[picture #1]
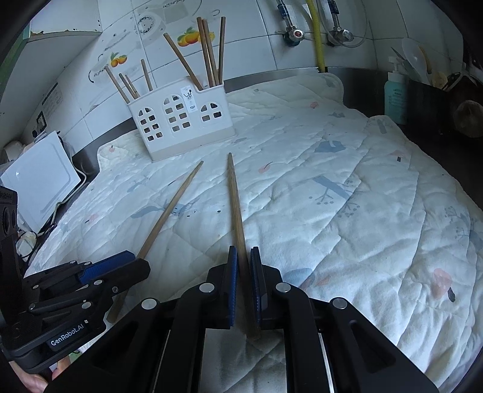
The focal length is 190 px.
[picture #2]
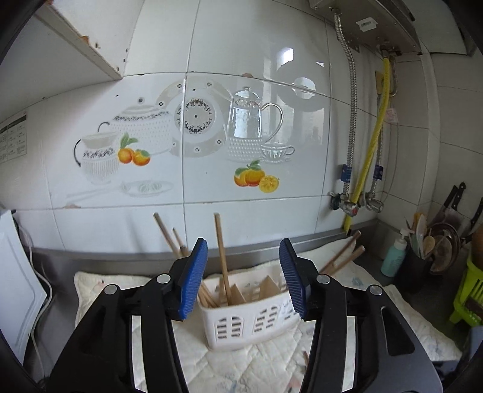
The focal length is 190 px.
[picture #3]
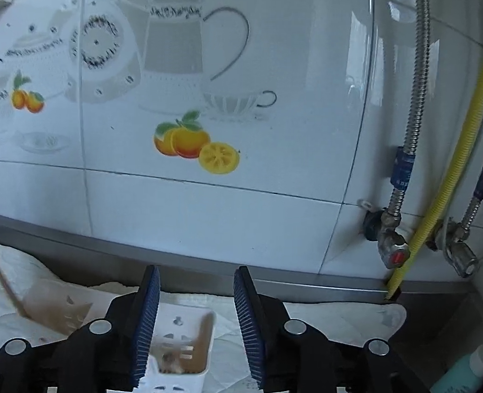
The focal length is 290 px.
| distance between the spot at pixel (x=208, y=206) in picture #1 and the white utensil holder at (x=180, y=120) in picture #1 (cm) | 22.0 |
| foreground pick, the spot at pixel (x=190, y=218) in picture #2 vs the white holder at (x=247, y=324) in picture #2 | white holder at (x=247, y=324) in picture #2 |
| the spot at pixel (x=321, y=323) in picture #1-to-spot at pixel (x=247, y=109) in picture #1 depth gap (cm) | 36.8 |
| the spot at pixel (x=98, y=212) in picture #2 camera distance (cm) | 29.6 |
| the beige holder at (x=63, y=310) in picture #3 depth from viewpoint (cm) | 25.5 |
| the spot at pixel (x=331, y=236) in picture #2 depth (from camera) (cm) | 48.0 |
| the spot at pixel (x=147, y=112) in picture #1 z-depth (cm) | 29.5 |
